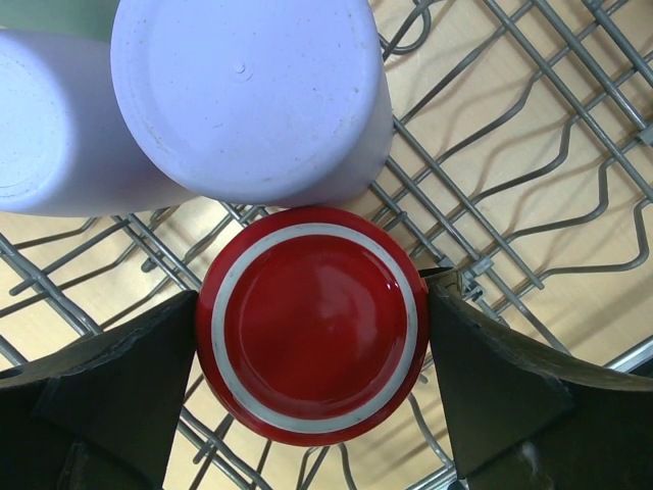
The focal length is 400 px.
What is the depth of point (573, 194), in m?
0.21
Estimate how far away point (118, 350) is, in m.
0.09
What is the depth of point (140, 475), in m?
0.10
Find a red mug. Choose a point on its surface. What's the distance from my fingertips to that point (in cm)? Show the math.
Where the fingertips would meet: at (314, 300), depth ≈ 14.9 cm
Red mug: at (311, 327), depth ≈ 13.0 cm
Ahead = object depth - fingertip depth = 13.0 - 14.9 = -1.9 cm
Right of the fingertips ≈ 0.0 cm
Down from the fingertips ≈ 0.6 cm
Straight-line distance = √(ahead² + right² + down²) = √((-1.9)² + 0.0² + 0.6²) = 2.0 cm
